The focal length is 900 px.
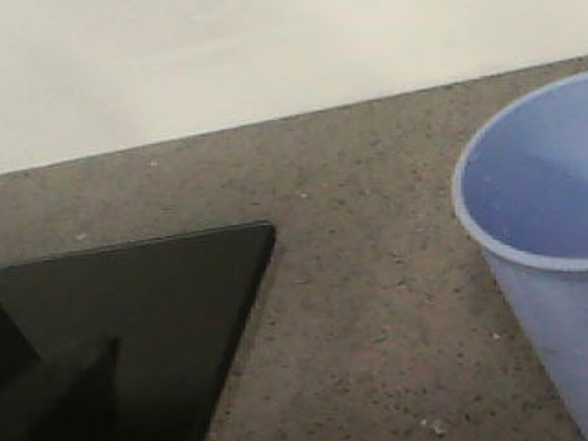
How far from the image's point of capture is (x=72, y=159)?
0.60 metres

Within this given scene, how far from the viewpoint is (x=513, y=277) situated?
220 mm

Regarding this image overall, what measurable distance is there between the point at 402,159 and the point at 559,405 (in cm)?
18.0

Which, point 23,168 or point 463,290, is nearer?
point 463,290

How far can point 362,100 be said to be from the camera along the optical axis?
0.52 metres

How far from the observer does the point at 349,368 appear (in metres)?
0.36

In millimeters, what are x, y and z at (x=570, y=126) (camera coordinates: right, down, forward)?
(83, -28, 262)

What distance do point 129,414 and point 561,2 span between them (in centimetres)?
28.6

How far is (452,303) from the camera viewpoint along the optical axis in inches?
14.36

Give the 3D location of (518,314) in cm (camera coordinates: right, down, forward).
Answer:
(6.1, 2.6, 24.1)

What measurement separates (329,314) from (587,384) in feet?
0.54

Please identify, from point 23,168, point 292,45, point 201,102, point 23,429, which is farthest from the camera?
point 23,168

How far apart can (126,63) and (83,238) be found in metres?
0.10

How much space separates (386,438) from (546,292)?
132 mm

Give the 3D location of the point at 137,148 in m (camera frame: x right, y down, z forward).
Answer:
(-0.096, -0.045, 0.578)

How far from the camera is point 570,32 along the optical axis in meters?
0.46

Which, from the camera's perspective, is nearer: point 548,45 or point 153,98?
point 548,45

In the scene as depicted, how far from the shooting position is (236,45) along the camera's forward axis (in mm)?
514

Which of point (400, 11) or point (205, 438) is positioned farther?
point (400, 11)

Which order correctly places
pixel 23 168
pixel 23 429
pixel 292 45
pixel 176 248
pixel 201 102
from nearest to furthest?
pixel 23 429 < pixel 176 248 < pixel 292 45 < pixel 201 102 < pixel 23 168

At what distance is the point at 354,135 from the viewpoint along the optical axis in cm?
49.2

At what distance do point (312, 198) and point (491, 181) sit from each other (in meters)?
0.21

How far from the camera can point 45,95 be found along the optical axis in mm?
569
